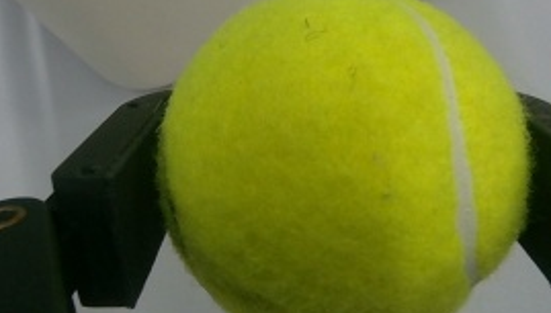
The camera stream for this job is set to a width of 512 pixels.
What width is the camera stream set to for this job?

The camera stream is set to a width of 512 pixels.

How far off is the spot at (207, 60) from the yellow tennis ball at (343, 164) (mm)?

~29 millimetres

Distance, the spot at (66, 84) to the spot at (103, 54) (mm)?

~67 millimetres

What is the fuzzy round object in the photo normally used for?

It is normally used for playing tennis.

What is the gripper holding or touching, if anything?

A yellow tennis ball.

How far does the camera sit from the spot at (103, 54) (mm)?

~208 millimetres

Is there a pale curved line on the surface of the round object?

Yes, there is.

